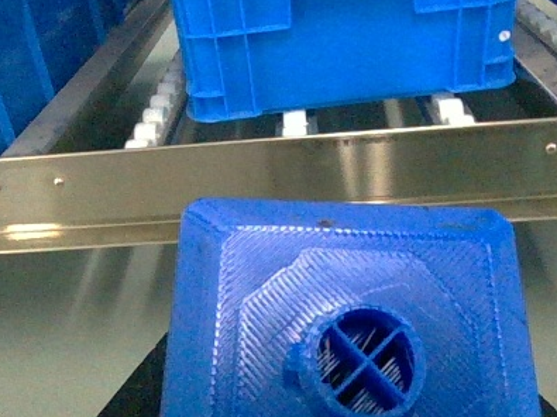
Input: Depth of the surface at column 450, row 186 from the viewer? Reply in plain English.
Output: I'd say 0.483 m.
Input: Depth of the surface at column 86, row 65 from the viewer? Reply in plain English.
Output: I'd estimate 0.676 m.
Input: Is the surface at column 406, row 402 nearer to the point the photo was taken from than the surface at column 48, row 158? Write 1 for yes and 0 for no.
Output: 1
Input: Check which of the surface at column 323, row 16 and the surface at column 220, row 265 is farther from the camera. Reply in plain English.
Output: I think the surface at column 323, row 16.
